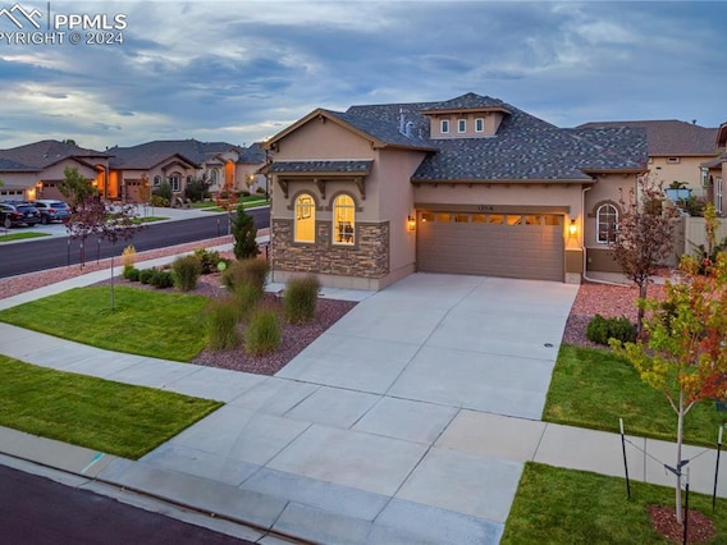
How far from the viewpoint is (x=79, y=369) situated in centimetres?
1255

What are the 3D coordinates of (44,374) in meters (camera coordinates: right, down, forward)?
(-6.50, 2.07, 12.25)

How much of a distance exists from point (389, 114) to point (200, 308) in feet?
56.7

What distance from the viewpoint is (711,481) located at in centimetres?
760

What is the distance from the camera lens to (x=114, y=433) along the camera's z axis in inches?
373

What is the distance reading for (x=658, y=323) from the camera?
22.8ft

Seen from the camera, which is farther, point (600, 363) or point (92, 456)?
point (600, 363)

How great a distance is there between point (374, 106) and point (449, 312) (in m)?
18.3

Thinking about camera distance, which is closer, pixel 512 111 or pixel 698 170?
pixel 512 111

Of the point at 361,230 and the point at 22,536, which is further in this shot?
the point at 361,230

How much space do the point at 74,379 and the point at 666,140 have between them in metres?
53.5

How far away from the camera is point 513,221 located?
20.5 meters

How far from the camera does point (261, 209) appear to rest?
50.2m

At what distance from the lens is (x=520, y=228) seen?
66.9 feet

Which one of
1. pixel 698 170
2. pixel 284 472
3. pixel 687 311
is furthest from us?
pixel 698 170

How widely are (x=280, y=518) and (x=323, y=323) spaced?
8.24 meters

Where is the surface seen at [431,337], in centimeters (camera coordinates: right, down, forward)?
(162, 153, 1405)

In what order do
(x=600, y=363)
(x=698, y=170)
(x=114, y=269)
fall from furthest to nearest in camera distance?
(x=698, y=170) → (x=114, y=269) → (x=600, y=363)

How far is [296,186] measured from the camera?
65.8 feet

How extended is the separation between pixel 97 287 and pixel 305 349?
381 inches

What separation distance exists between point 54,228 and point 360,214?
27097 millimetres

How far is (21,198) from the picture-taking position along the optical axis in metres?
45.5

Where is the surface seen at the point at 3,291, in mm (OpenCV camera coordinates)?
(-11765, 605, 19697)
